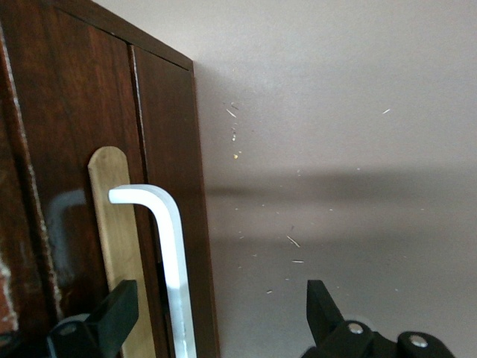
Which of the brass plate located at <119, 223> and the white handle located at <171, 253> is closer to the fingertips of the robot arm? Return JSON.
Answer: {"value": "white handle"}
